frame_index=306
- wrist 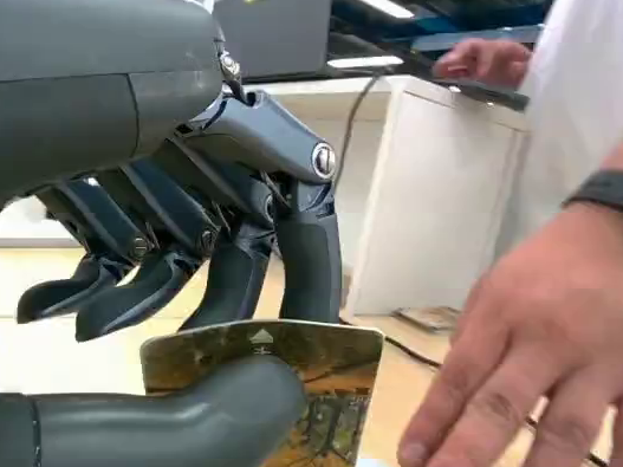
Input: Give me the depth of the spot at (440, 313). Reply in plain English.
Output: Somewhere near 53.5 cm.
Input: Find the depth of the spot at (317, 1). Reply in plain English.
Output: 61.9 cm, roughly.
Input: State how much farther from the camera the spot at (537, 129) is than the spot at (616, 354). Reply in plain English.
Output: About 38.9 cm.
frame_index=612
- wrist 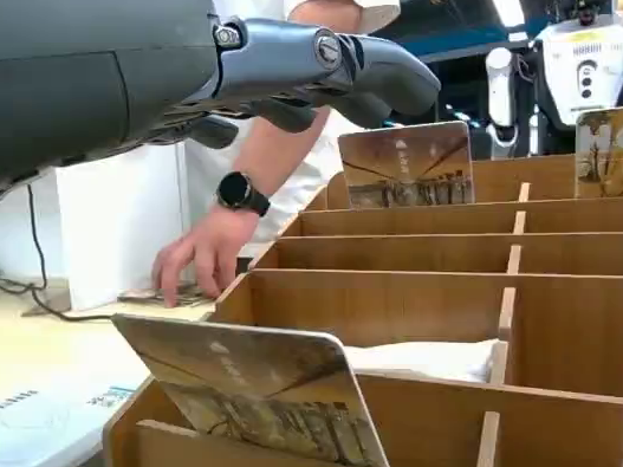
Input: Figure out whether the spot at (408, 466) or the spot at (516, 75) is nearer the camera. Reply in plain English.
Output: The spot at (408, 466) is nearer.
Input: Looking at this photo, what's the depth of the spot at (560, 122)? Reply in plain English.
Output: Close to 180.0 cm.
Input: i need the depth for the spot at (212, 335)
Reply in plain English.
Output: That's 9.5 cm.
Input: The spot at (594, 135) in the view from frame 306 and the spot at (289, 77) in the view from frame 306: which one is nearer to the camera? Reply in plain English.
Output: The spot at (594, 135) in the view from frame 306, it seems.
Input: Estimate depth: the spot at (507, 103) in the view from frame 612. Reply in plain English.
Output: I'd estimate 178.5 cm.
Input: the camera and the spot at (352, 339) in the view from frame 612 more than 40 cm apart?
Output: No
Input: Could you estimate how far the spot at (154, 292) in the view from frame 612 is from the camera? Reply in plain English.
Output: That's 61.1 cm.
